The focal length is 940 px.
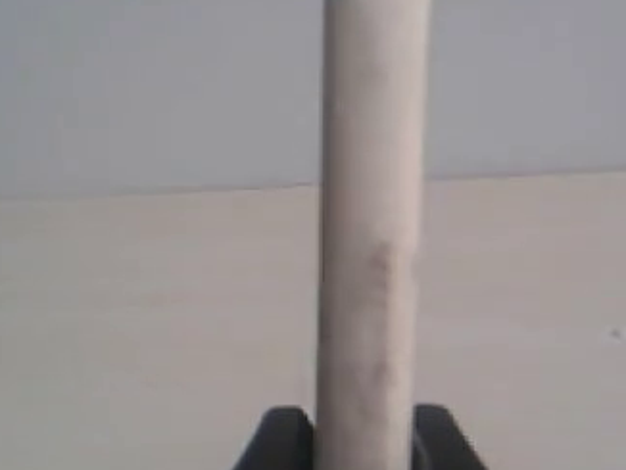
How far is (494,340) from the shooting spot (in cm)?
35.4

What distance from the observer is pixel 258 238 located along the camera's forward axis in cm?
45.9

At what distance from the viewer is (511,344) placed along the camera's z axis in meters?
0.350

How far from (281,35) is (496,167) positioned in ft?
0.396

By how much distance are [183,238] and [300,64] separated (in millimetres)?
105

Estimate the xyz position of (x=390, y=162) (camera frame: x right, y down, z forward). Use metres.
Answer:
(0.007, -0.007, 0.086)

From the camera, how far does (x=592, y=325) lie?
0.349 meters

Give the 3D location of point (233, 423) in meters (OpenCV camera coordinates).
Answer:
(-0.029, 0.068, 0.348)

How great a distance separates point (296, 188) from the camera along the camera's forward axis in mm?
493

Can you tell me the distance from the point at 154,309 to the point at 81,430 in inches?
2.95

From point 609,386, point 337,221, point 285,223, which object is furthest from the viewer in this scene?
point 285,223

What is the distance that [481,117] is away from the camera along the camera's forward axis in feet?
1.442

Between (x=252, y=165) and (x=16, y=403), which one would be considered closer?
(x=16, y=403)

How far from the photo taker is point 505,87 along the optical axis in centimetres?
42.7

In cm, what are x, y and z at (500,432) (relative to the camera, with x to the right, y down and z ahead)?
(6.2, 6.6, 31.4)

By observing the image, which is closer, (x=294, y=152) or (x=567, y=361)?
(x=567, y=361)

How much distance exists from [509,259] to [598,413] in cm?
9.9

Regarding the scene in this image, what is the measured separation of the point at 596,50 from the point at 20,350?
0.282 meters

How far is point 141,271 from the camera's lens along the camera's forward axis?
457mm

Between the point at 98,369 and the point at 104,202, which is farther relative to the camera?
the point at 104,202

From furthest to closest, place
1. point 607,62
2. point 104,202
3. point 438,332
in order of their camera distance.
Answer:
1. point 104,202
2. point 607,62
3. point 438,332

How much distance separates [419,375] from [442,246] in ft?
0.281

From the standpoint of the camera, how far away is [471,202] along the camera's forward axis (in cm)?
44.5
